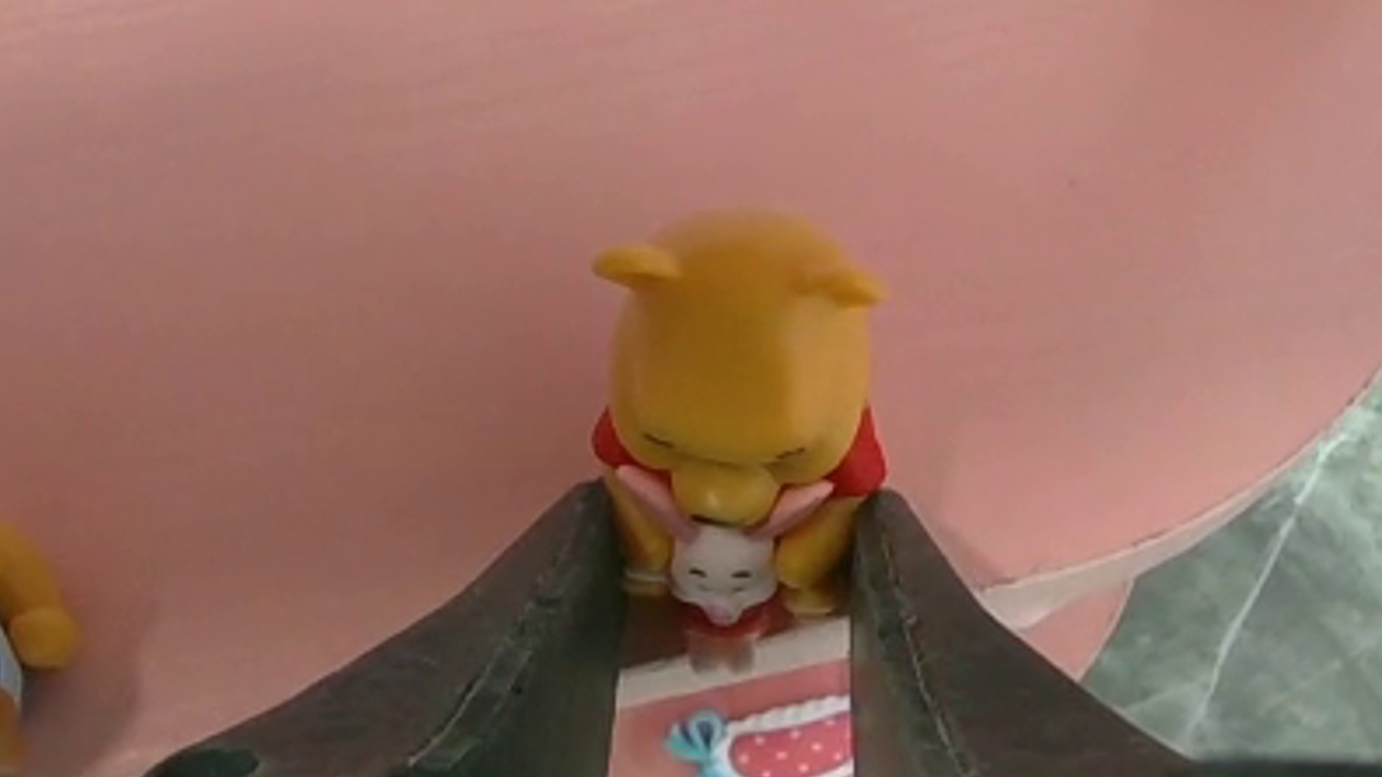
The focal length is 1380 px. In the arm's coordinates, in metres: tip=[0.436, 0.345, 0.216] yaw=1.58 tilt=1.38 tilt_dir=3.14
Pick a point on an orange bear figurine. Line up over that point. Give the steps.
Orange bear figurine: at (743, 341)
Where the gripper would land: (733, 519)
Error right in the picture ≈ 0.001 m
Error up in the picture ≈ 0.001 m
Picture right, in the arm's axes = (cos(yaw), sin(yaw)) = (cos(1.58), sin(1.58)) = (-0.009, 1.000)
Picture up, in the arm's axes = (-sin(yaw), cos(yaw)) = (-1.000, -0.009)
Move = error right × picture right + error up × picture up = 0.001 × (-0.009, 1.000) + 0.001 × (-1.000, -0.009) = (-0.001, 0.001) m
New position = tip + move = (0.436, 0.345) + (-0.001, 0.001) = (0.435, 0.346) m
Distance to move = √((-0.001)² + 0.001²) = 0.001 m
Lined up to begin with (within 0.02 m)? 0.001 < 0.02, so yes
